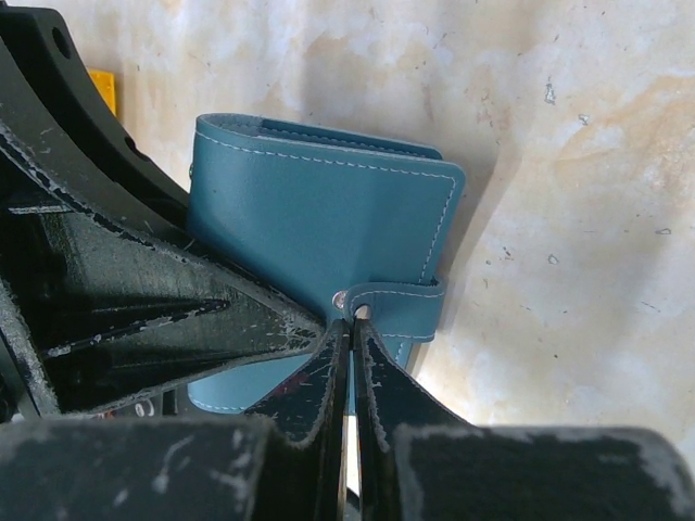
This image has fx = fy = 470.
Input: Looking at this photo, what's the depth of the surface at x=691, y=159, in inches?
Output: about 4.3 inches
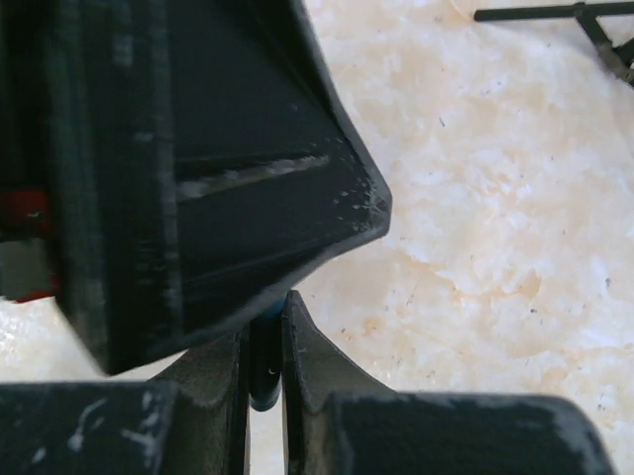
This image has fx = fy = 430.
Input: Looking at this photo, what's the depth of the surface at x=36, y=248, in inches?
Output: about 2.4 inches
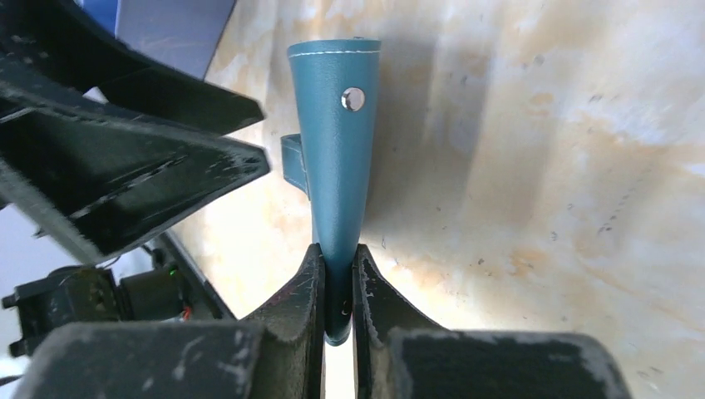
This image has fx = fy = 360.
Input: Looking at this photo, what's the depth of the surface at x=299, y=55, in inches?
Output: about 4.0 inches
